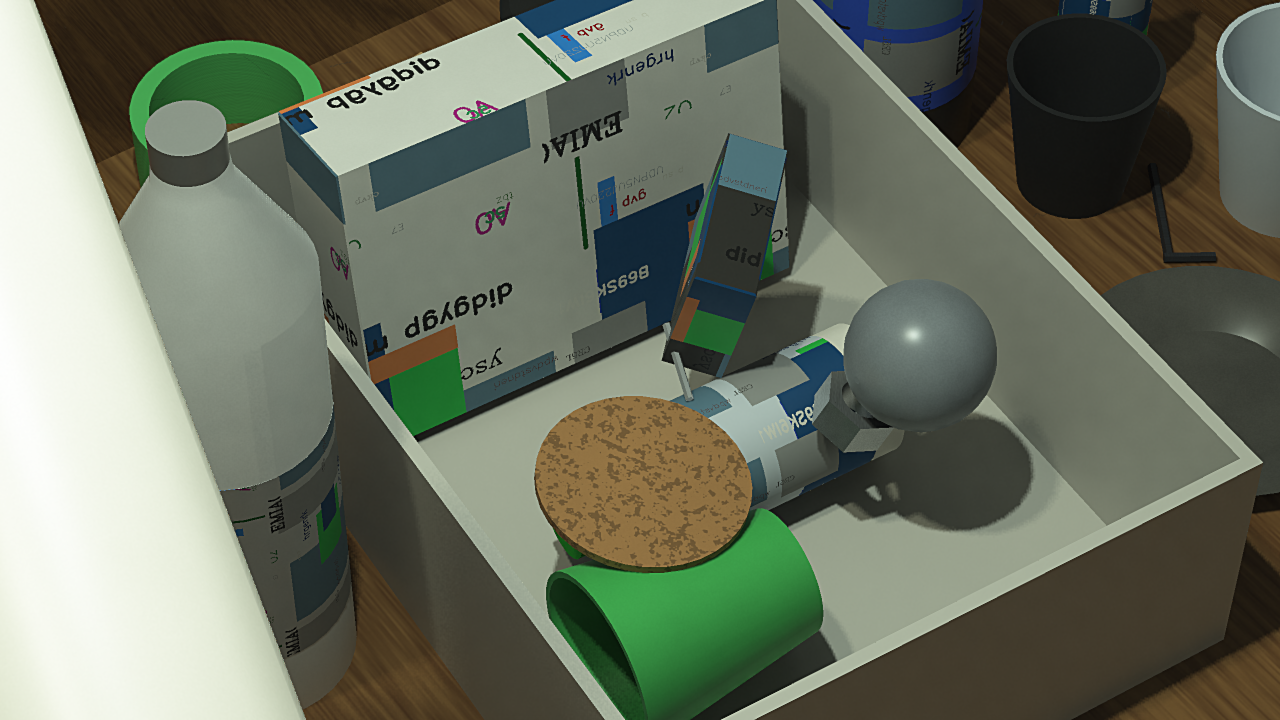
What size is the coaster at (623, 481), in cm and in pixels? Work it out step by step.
Actual span ≈ 9.2 cm
Edge pixels: (535, 469), (750, 499)
Span in pixels = sqrt((750 - 535)^2 + (499 - 469)^2) = 217 px
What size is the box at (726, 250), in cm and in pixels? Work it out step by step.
Actual span ≈ 10.5 cm
Edge pixels: (698, 371), (753, 141)
Span in pixels = sqrt((753 - 698)^2 + (371 - 141)^2) = 236 px
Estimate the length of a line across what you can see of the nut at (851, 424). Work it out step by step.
Actual span ≈ 3.6 cm
Edge pixels: (820, 388), (874, 450)
Span in pixels = sqrt((874 - 820)^2 + (450 - 388)^2) = 82 px
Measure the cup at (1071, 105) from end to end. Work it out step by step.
Actual span ≈ 9.8 cm
Edge pixels: (1034, 205), (1105, 17)
Span in pixels = sqrt((1105 - 1034)^2 + (205 - 17)^2) = 201 px
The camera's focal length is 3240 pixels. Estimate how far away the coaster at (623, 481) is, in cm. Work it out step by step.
Distance from the camera = focal length * actual span / span in pixels = 3240 * 9.2 / 217 = 137.4 cm
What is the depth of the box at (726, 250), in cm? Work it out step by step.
Distance from the camera = focal length * actual span / span in pixels = 3240 * 10.5 / 236 = 144.2 cm
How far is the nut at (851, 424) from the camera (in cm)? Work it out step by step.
Distance from the camera = focal length * actual span / span in pixels = 3240 * 3.6 / 82 = 142.2 cm
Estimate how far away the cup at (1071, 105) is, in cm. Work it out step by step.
Distance from the camera = focal length * actual span / span in pixels = 3240 * 9.8 / 201 = 158.0 cm
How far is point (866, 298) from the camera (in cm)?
156.5
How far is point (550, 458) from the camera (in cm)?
137.7
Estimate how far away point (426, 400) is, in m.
1.487
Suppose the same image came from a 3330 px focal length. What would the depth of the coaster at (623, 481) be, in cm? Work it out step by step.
Distance from the camera = focal length * actual span / span in pixels = 3330 * 9.2 / 217 = 141.2 cm
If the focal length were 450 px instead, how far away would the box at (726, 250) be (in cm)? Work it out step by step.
Distance from the camera = focal length * actual span / span in pixels = 450 * 10.5 / 236 = 20.0 cm
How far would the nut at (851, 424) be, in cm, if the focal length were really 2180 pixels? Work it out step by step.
Distance from the camera = focal length * actual span / span in pixels = 2180 * 3.6 / 82 = 95.7 cm
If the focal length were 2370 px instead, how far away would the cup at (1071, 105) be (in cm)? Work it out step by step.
Distance from the camera = focal length * actual span / span in pixels = 2370 * 9.8 / 201 = 115.6 cm
